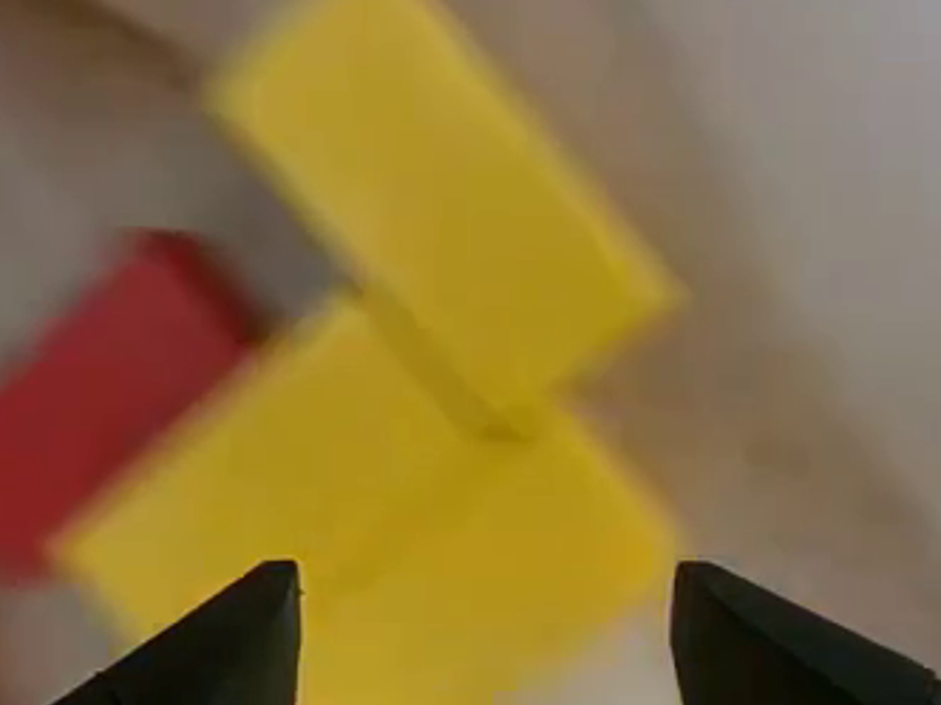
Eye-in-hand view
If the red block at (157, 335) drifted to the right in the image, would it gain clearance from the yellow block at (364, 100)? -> no
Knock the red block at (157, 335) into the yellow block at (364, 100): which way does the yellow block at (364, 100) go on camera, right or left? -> right
